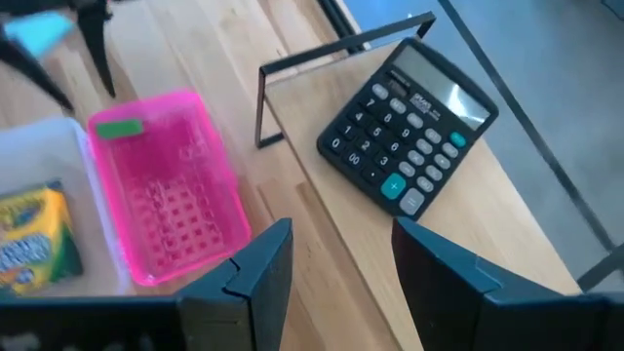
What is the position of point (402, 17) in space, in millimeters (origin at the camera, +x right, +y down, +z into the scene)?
(468, -885, 1748)

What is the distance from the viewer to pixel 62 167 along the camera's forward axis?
0.377m

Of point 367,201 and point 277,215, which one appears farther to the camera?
point 277,215

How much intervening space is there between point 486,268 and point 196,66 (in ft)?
1.554

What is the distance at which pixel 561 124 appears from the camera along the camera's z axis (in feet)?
5.830

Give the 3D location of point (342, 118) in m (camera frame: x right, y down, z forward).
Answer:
(0.023, -0.053, 0.291)

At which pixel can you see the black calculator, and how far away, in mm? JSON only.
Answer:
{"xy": [414, 123], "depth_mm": 296}

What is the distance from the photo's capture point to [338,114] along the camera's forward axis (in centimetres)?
29.3

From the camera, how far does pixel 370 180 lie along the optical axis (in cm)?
28.3

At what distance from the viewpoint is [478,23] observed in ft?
6.097

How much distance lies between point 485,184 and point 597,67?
239.0cm

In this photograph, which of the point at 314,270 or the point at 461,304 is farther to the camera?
the point at 314,270

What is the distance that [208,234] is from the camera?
1.273 ft

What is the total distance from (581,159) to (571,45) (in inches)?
31.15

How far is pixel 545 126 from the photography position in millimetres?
1746

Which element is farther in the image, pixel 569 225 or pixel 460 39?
pixel 460 39

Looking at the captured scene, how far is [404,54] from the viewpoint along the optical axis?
1.000ft

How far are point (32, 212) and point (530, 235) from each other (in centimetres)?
52.2
